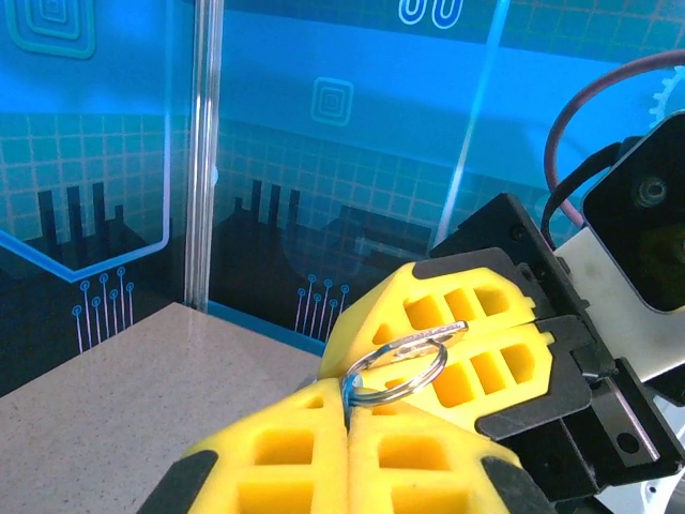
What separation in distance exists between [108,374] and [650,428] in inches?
29.48

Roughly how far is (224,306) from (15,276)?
434 millimetres

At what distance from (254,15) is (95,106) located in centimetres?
31.5

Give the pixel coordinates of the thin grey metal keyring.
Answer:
(401, 395)

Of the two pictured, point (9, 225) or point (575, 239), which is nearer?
point (575, 239)

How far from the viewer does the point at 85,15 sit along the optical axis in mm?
567

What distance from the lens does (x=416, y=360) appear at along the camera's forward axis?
0.102m

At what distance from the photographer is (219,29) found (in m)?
0.757

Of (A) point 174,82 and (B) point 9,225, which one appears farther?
(A) point 174,82

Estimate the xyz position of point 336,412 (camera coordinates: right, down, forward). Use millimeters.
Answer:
(-1, 29, 76)

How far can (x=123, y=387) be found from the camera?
663mm

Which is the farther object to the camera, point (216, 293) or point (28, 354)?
point (216, 293)

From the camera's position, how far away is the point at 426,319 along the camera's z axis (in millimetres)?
116

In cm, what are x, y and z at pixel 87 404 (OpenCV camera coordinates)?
(-38.3, 22.2, 61.9)

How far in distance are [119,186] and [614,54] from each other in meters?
0.783

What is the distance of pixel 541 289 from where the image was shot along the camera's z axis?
0.437 ft

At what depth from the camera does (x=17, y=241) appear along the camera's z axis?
57.0 cm

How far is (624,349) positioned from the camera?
137mm

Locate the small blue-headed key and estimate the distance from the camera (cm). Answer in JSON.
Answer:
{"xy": [350, 387], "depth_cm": 8.8}
